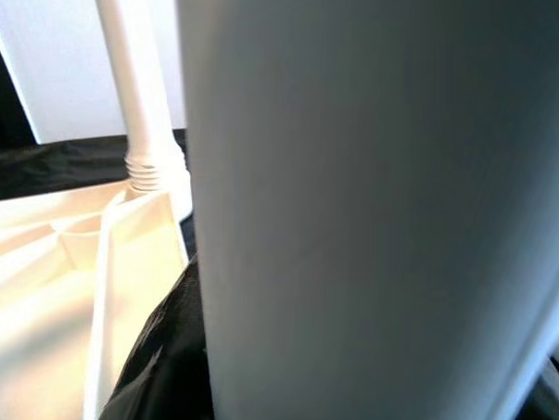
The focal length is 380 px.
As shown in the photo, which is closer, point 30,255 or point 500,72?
point 500,72

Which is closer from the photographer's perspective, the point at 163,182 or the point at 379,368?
the point at 379,368

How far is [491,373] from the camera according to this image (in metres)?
0.059

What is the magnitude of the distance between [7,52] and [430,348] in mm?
613

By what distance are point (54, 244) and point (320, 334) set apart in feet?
0.893

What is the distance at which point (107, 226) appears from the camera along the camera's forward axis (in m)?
0.257

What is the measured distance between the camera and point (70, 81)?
508 millimetres

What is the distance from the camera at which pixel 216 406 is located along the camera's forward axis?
6.7 cm

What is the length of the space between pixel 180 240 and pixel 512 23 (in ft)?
0.744

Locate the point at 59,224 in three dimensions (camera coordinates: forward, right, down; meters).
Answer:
(0.280, -0.164, 0.011)

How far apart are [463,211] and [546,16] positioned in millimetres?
23

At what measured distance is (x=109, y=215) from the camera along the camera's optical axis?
264mm

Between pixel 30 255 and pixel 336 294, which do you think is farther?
pixel 30 255

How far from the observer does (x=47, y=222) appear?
0.282 m

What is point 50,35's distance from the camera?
19.13 inches

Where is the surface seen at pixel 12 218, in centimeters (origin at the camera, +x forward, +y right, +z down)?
(28.0, -19.8, 0.6)

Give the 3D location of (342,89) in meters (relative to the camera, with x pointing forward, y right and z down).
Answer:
(0.045, 0.008, -0.015)

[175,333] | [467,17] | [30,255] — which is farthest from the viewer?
[30,255]

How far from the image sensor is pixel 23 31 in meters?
0.480

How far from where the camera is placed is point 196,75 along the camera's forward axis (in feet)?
0.184

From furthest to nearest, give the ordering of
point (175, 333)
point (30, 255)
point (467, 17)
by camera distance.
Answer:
point (30, 255) > point (175, 333) > point (467, 17)

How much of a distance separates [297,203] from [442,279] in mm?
23
